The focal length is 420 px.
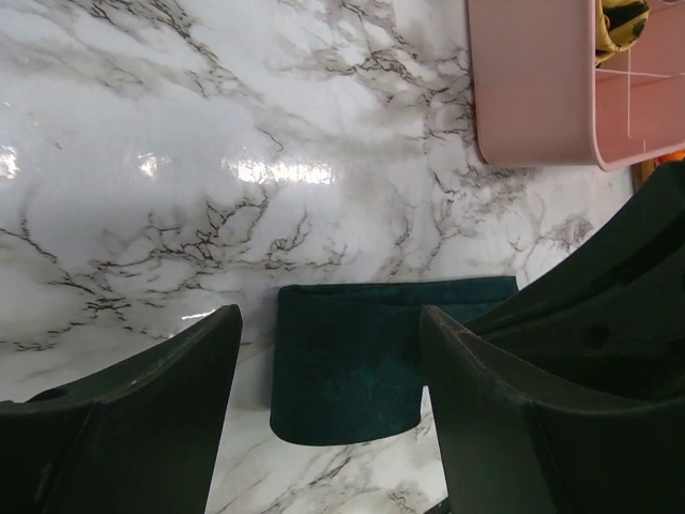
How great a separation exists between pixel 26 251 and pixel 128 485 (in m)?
0.107

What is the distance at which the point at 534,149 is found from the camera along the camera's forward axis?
273mm

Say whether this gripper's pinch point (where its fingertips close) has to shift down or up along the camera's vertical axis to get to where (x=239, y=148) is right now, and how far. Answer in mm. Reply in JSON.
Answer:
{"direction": "up", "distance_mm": 70}

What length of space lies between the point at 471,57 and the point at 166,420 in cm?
29.6

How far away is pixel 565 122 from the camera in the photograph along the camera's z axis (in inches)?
9.77

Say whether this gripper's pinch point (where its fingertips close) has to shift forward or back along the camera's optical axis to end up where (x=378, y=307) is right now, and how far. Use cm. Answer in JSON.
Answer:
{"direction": "forward", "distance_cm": 4.0}

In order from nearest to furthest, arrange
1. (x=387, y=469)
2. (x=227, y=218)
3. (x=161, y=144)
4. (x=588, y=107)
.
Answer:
(x=161, y=144)
(x=227, y=218)
(x=588, y=107)
(x=387, y=469)

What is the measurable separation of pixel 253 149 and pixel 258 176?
0.012m

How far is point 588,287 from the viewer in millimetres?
138

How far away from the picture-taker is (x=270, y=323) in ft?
0.684

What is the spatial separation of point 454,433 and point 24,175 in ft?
0.522

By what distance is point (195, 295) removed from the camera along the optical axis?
183 millimetres

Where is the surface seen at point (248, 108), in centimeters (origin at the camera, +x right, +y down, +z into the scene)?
(-4.4, -7.0, 19.1)

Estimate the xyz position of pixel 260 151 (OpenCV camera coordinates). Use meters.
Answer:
(-0.040, -0.052, 0.197)

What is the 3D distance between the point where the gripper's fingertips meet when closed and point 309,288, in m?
0.071

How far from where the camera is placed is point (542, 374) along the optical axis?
0.085 meters

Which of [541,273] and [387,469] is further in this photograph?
[541,273]

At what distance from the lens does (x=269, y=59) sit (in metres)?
0.196

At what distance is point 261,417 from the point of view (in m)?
0.210

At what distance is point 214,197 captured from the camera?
0.606 feet

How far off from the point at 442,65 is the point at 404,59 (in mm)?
38

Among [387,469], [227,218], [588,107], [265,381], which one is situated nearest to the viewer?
[227,218]

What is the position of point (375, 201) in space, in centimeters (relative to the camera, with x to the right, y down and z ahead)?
(1.8, -3.5, 24.7)

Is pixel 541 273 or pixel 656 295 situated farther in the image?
pixel 541 273

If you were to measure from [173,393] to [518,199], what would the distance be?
13.03 inches

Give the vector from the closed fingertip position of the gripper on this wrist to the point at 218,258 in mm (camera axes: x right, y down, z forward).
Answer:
(-51, -20, 39)

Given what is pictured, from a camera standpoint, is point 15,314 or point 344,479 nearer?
point 15,314
